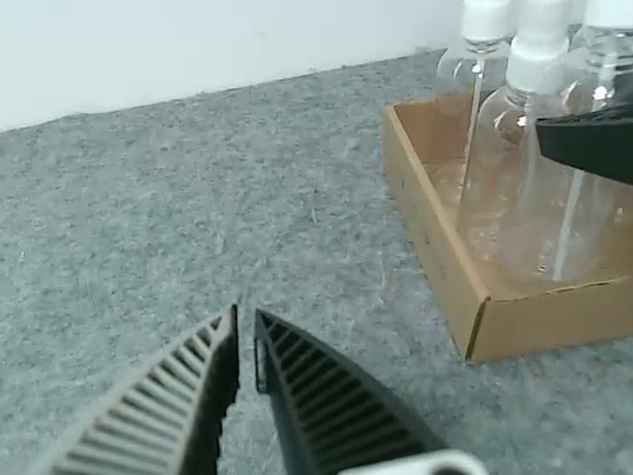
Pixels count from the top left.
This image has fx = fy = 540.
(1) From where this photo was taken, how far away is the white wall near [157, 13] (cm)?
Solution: 43.7
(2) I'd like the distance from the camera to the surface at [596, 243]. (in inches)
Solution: 10.4
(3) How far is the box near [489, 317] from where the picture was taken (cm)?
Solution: 23.9
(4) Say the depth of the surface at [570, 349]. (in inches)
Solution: 10.4
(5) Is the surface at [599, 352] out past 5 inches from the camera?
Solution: yep
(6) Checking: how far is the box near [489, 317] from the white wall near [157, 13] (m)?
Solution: 0.360
